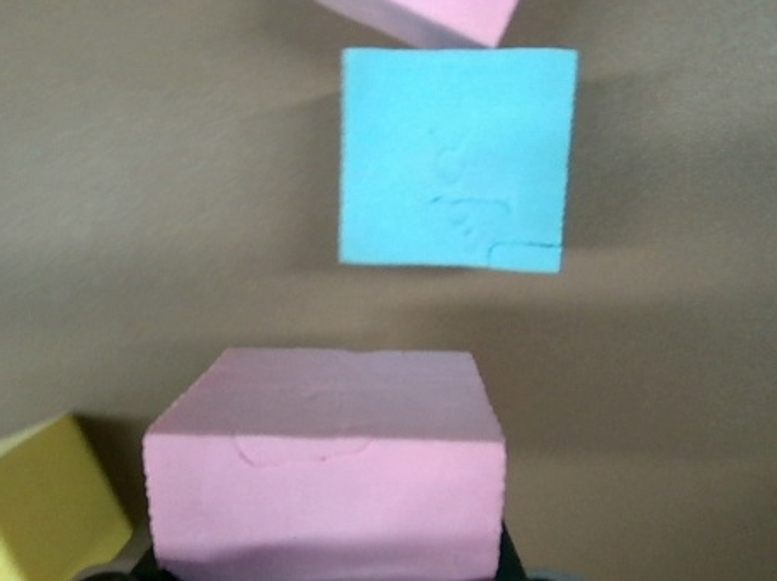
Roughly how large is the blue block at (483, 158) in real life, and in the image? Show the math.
Real span ~ 6.0 cm
Edges: (343, 155), (567, 161)
Span in the image = sqrt((567 - 343)**2 + (161 - 155)**2) = 224 px
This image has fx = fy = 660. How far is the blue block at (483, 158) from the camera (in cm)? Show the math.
Distance from the camera = focal length * real span / span in the image = 660 * 6.0 / 224 = 17.7 cm
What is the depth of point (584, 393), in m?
0.25
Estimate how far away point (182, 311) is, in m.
0.26
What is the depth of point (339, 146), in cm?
23.8
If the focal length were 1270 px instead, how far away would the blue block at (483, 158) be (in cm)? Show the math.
Distance from the camera = focal length * real span / span in the image = 1270 * 6.0 / 224 = 34.0 cm
